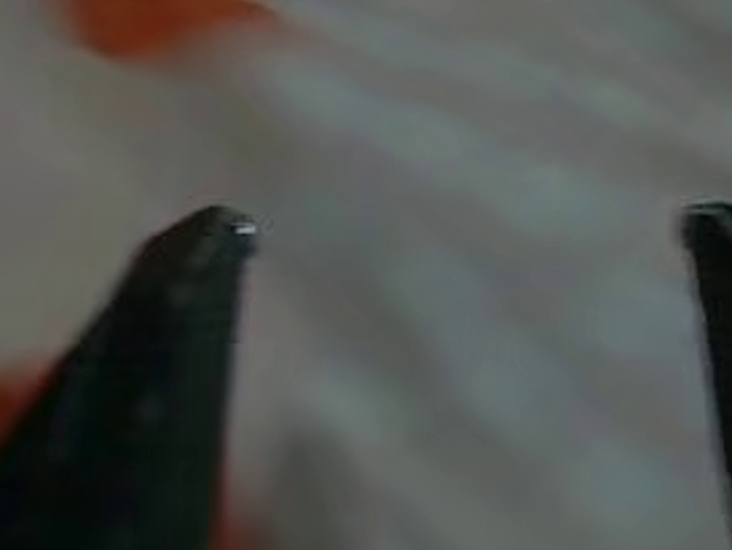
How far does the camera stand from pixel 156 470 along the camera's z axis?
0.08 metres

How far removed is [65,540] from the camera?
7.3cm

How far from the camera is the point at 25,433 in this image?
0.249 feet

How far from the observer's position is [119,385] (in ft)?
0.28
